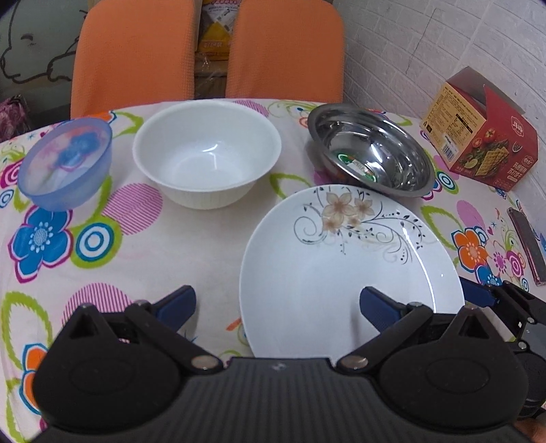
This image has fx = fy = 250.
(1) Which of the point at <76, 283> or the point at <302, 163> is the shorter distance from the camera? Reply in plain English.
Solution: the point at <76, 283>
(2) Estimate, in the real 3D scene, the distance from the point at <302, 163> to the point at <165, 354>. Reply in plain English.
Solution: ~22.8cm
(3) So how far away from us is the point at <240, 290> in this picture? Reply in plain English.
Solution: Close to 13.7cm.
(4) Estimate the distance between the camera and the point at <165, 354>. Reply in plain English.
Solution: About 6.5cm.
(5) Less than 30cm from the camera: is that where the point at <259, 319> is?
Solution: Yes
(6) What's the distance to the point at <76, 231> from the camera position? Reply in plain English.
Solution: Its depth is about 16.0cm.
